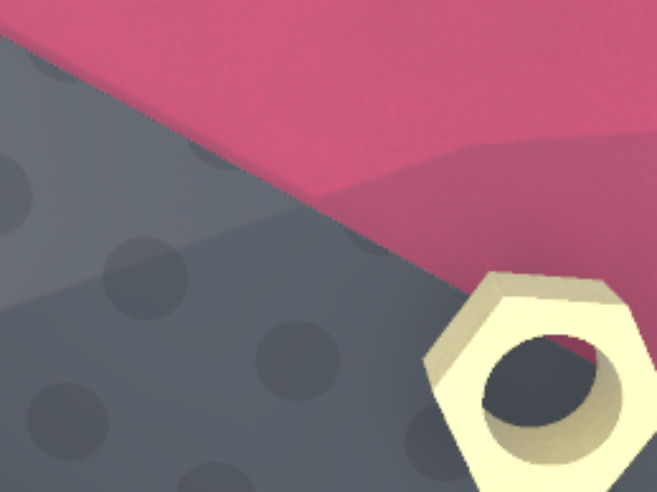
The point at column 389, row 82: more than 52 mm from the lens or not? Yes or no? yes
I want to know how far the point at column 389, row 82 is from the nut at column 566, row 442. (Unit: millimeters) 39 mm
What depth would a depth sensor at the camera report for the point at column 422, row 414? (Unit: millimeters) 122 mm
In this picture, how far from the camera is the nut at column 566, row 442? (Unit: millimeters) 116 mm
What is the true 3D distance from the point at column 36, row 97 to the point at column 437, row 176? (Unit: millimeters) 40 mm
